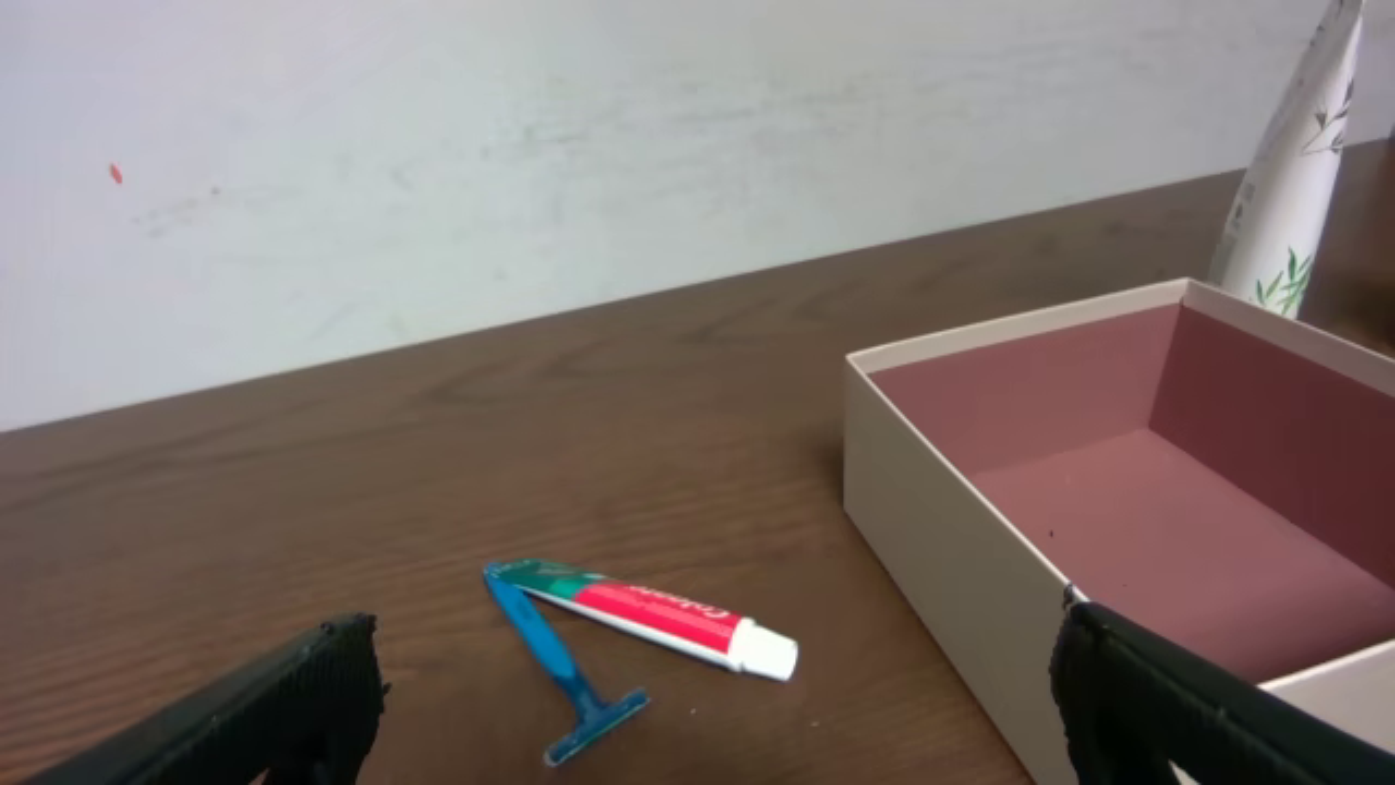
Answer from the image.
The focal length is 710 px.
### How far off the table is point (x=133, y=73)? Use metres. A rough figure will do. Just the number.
0.22

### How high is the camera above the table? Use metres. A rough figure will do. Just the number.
0.25

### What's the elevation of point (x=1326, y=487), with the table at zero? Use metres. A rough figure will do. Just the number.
0.03

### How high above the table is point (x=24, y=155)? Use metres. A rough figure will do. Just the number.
0.18

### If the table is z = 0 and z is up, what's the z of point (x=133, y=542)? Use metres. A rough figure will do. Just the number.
0.00

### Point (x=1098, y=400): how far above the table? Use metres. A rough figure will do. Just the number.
0.03

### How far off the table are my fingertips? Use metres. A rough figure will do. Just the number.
0.17

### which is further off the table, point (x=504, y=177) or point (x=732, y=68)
point (x=732, y=68)

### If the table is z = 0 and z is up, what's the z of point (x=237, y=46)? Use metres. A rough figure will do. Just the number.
0.23

